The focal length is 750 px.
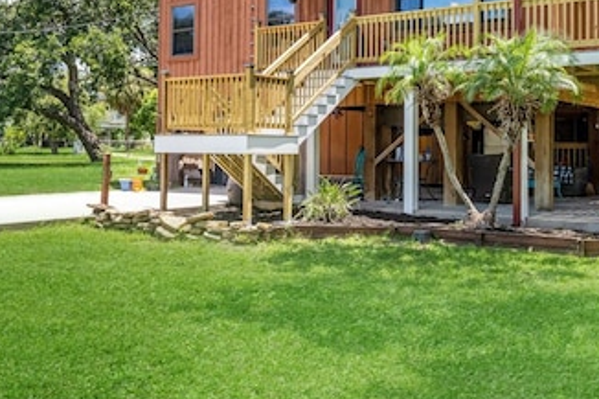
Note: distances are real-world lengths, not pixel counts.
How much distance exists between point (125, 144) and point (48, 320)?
157 ft

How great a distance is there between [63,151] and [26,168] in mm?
24359

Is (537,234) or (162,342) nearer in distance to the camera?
(162,342)

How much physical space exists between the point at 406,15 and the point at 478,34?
1.46 m

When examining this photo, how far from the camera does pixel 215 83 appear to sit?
11736 millimetres

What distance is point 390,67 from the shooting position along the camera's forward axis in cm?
1152

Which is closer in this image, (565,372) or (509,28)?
(565,372)

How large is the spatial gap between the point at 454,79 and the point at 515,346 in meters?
5.97

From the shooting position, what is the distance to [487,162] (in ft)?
46.1

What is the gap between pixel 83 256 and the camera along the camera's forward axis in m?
9.39

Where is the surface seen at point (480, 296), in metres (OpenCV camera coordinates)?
(1.66, 0.89, 6.86)

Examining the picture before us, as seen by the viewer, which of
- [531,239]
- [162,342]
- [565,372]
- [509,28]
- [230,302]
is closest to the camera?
[565,372]

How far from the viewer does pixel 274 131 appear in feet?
38.8

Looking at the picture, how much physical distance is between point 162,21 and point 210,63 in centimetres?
211

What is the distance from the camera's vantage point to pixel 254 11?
55.6ft

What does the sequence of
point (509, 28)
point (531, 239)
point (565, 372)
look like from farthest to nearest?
point (509, 28) > point (531, 239) > point (565, 372)

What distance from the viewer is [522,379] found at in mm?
4554

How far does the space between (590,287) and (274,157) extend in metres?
6.03

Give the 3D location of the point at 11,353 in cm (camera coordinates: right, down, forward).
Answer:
(-188, 100, 536)

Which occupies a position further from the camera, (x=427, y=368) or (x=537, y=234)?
(x=537, y=234)

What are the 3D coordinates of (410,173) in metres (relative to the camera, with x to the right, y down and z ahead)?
(1.78, -0.41, 11.98)

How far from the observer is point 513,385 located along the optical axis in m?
4.47

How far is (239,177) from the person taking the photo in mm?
12633
